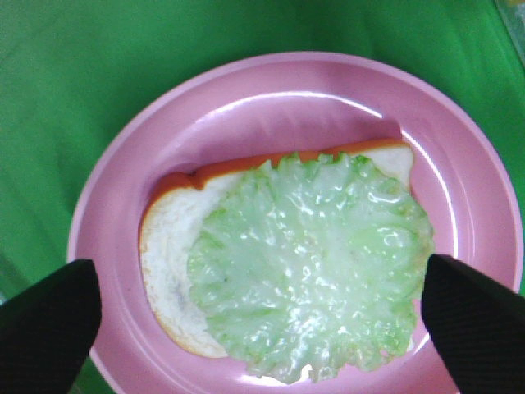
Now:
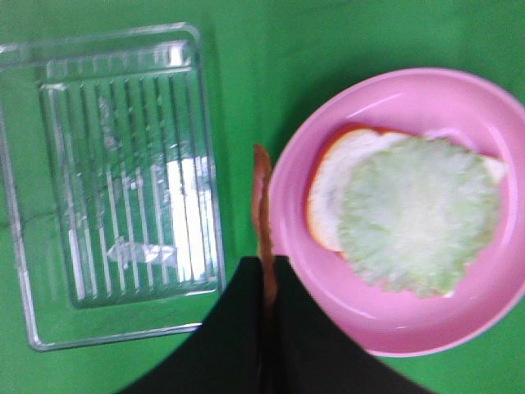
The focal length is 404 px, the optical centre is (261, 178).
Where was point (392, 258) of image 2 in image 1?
[304, 338]
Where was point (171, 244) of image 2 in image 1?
out of view
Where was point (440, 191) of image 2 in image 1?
[326, 227]
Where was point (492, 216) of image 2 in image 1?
[421, 226]
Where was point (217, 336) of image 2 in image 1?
on the gripper
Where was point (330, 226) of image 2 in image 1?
[200, 333]
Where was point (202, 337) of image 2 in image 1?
on the gripper
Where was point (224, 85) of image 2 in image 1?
out of view
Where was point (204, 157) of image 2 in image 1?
out of view
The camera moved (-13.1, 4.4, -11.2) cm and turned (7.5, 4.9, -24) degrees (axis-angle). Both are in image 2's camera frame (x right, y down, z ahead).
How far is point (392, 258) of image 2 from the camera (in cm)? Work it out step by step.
Same point in image 1: (304, 338)
Lens distortion: small
With the camera's turn undone = (304, 338) rotated by (-7.5, -4.9, 24) degrees = (187, 398)
Shift in x = 187 − 392 = -205 px
Pixels from centre = 187 − 261 = -74 px
Depth = (focal length × move right − pixels from centre × move ahead) ÷ shift = (404 × (-13.1) − (-74) × (-11.2)) ÷ (-205) = (-5292.4 − 828.8) ÷ (-205) = -6121.2 ÷ (-205) = 29.9 cm
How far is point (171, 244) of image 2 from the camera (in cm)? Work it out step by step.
Same point in image 1: out of view, so can't triangulate
Depth by eye ≈ 31.8 cm
